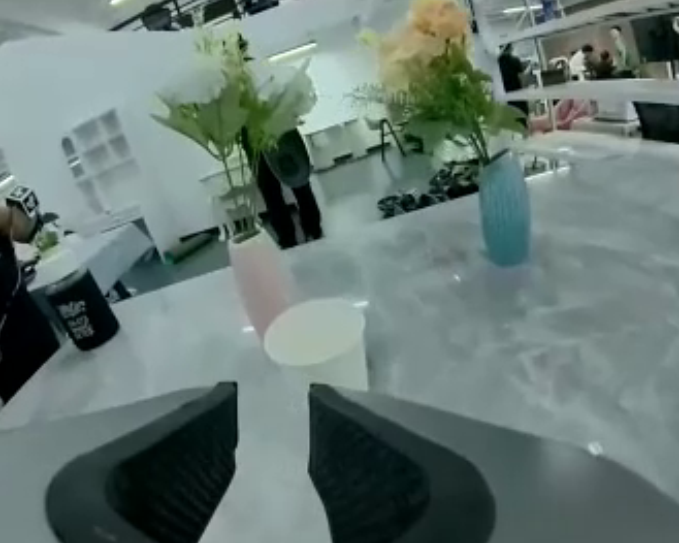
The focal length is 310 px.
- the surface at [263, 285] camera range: 276 mm
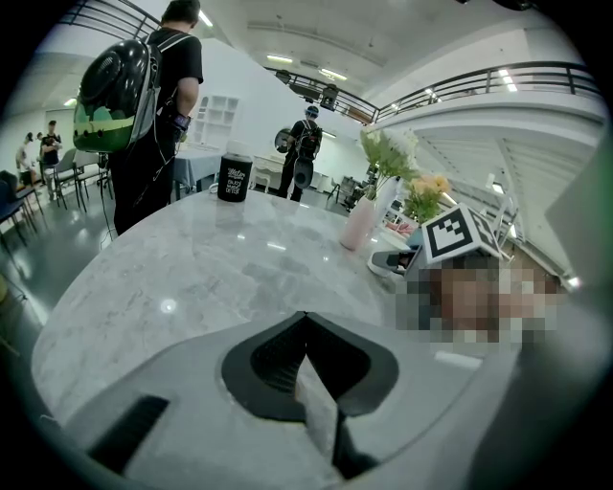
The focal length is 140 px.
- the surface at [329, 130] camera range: 3835 mm
